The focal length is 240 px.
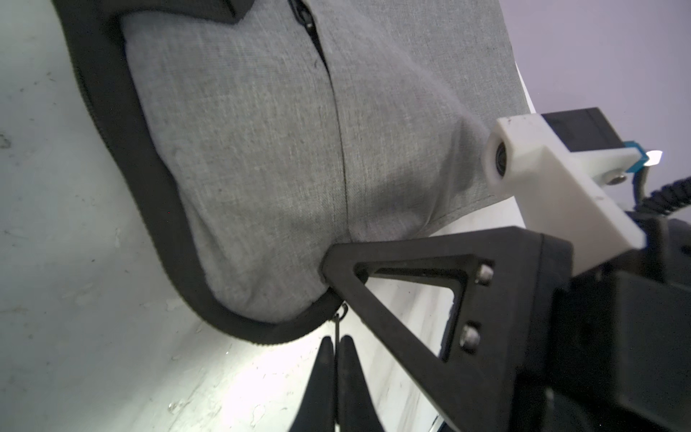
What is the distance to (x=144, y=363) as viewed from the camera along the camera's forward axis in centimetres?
11.7

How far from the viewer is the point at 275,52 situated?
8.6cm

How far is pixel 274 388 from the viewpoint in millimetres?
142

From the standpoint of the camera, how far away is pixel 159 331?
4.78 inches

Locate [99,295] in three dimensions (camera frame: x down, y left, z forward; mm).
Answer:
(36, 113, 112)

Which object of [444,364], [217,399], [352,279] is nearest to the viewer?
[444,364]

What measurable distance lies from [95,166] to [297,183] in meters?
0.10

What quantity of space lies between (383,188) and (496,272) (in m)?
0.05

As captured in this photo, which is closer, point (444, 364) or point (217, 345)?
point (444, 364)

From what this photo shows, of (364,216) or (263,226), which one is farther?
(364,216)

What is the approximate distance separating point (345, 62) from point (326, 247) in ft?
0.24

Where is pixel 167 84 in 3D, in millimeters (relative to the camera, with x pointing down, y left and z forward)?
(-37, 53, 74)

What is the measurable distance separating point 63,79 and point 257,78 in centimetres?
10.5

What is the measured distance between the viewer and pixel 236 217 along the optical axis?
0.273ft

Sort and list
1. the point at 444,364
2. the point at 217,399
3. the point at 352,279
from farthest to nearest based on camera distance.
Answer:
the point at 217,399 > the point at 352,279 > the point at 444,364

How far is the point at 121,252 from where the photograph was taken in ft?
0.39

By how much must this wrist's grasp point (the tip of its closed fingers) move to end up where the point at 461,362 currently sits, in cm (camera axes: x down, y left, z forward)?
(-0.8, -3.7, -2.1)

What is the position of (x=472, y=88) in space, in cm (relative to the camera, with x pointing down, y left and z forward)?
(-8.9, -9.9, 18.3)

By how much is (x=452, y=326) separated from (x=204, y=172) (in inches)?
3.82

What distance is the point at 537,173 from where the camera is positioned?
108 mm

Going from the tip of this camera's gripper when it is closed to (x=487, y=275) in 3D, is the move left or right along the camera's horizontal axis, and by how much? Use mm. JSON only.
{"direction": "right", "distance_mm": 51}

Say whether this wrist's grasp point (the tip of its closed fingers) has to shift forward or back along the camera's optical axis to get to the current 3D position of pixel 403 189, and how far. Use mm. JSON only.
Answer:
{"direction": "forward", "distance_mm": 26}

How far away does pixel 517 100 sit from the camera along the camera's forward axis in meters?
0.21

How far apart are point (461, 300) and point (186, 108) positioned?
11.1 centimetres

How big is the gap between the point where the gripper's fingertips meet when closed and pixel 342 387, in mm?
28

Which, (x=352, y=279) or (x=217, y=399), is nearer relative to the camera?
(x=352, y=279)

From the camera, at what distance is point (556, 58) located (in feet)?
1.10
